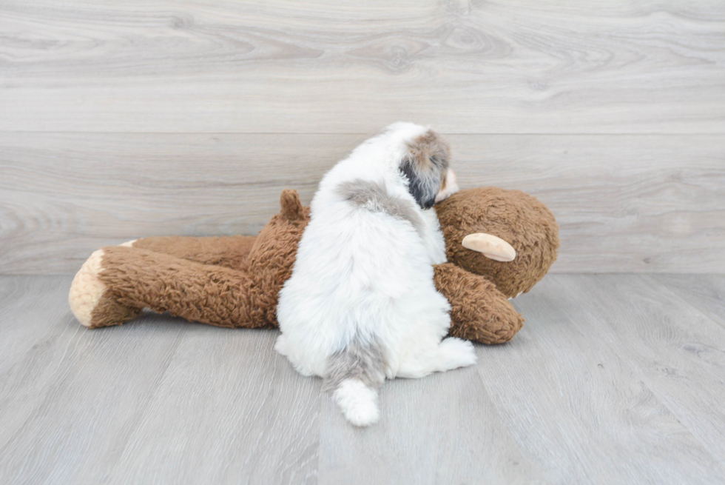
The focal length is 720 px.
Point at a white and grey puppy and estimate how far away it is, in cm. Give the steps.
Position in the image: (373, 274)
Endpoints: (348, 418), (399, 123)
Size in pixels = sqrt((399 - 348)^2 + (418 - 123)^2) = 299 px
True size: about 27.2 cm
Depth = focal length * true size / size in pixels = 720 * 27.2 / 299 = 65.5 cm
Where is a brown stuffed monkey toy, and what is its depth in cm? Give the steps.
Position in the image: (264, 265)
Endpoints: (72, 287), (556, 246)
Size in pixels = sqrt((556 - 72)^2 + (287 - 246)^2) = 486 px
True size: about 49.3 cm
Depth = focal length * true size / size in pixels = 720 * 49.3 / 486 = 73.0 cm
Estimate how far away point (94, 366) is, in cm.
67.2
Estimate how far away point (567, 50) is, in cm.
84.1
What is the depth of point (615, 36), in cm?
84.1
